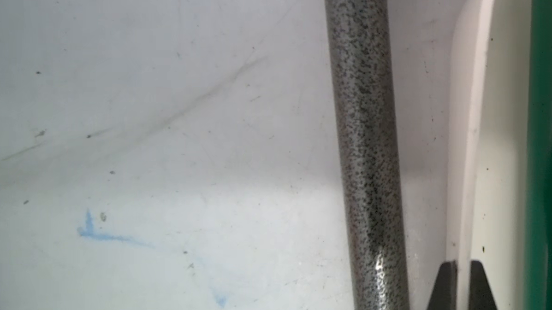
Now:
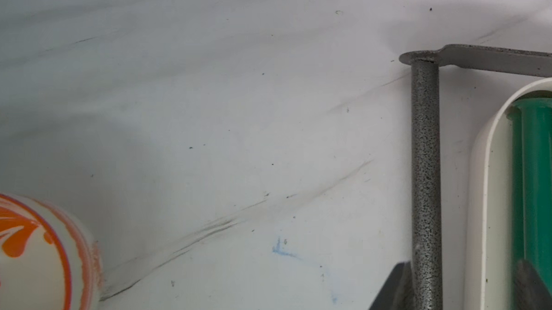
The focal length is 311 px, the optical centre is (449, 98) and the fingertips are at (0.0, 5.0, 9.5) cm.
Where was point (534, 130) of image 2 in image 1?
out of view
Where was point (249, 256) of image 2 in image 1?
[31, 247]
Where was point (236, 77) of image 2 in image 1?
out of view
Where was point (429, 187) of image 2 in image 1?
[367, 108]
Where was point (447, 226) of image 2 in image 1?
[414, 175]
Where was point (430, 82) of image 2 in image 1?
out of view
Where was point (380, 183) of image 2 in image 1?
[282, 102]
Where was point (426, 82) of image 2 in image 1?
out of view
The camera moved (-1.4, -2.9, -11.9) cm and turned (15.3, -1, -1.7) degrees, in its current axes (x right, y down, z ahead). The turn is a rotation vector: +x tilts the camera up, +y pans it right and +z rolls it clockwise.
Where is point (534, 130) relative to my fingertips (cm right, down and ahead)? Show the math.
Same point in image 1: out of view, so can't triangulate
Estimated depth ~ 21.5 cm
Right of the camera ~ 5.9 cm
Down from the camera ~ 2.0 cm
From the fingertips = (right, down, depth) - fingertips = (5.9, 2.0, 21.5) - (0.0, 5.0, 9.5) = (5.9, -3.0, 12.0) cm
Would the fingertips close on that exact spot? no
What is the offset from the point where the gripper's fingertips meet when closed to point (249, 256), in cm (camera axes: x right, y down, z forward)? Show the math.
Same point in image 1: (31, 247)
Lens distortion: small
With the camera's turn undone = (31, 247) rotated by (-15.3, 1, 1.7) degrees = (-34, 346)
Parallax in x = -34 - 249 = -283 px
Pixels from centre = -34 - 449 = -483 px
Depth = (focal length * move right - pixels from centre * move ahead) / parallax = (311 * (-1.4) - (-483) * (-11.9)) / (-283) = (-435.4 - 5747.7) / (-283) = -6183.1 / (-283) = 21.8 cm
Right of the camera ~ -14.1 cm
Down from the camera ~ 10.4 cm
From the fingertips = (right, down, depth) - fingertips = (-14.1, 10.4, 21.8) - (0.0, 5.0, 9.5) = (-14.1, 5.4, 12.3) cm
Would the fingertips close on that exact spot? no
